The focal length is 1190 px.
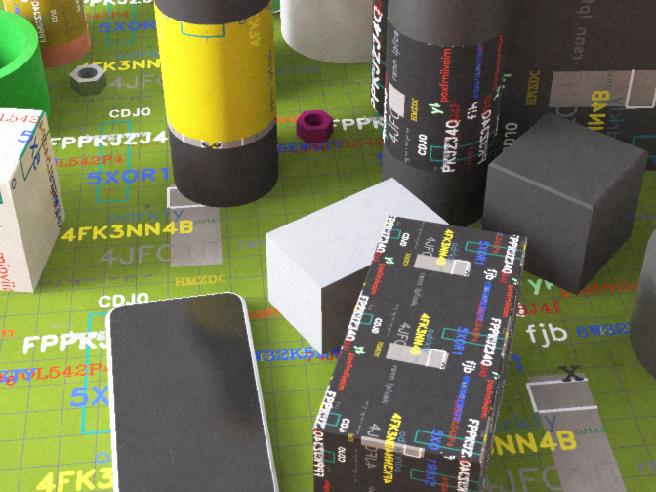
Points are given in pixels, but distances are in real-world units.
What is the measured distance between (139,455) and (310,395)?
8.5 centimetres

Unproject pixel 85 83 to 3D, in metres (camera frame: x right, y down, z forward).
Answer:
(-0.150, -0.101, 0.736)

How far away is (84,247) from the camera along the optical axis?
63.4 centimetres

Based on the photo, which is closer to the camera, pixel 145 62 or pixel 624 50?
pixel 624 50

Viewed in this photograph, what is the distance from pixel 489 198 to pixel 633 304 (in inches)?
3.49

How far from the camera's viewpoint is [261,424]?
20.89 inches

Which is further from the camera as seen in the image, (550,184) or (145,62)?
(145,62)

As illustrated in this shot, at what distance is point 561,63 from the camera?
63.4 cm

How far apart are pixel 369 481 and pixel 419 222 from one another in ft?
0.426

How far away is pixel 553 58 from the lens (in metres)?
0.631

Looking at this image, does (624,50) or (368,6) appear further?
(368,6)

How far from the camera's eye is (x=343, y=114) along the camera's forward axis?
0.726 m

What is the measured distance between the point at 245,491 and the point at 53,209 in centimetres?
20.8

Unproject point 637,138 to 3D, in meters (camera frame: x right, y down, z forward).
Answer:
(0.172, -0.060, 0.667)

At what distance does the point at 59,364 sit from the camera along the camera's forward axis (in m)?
0.569

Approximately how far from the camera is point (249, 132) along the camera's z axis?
631mm

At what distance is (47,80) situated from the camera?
756 mm
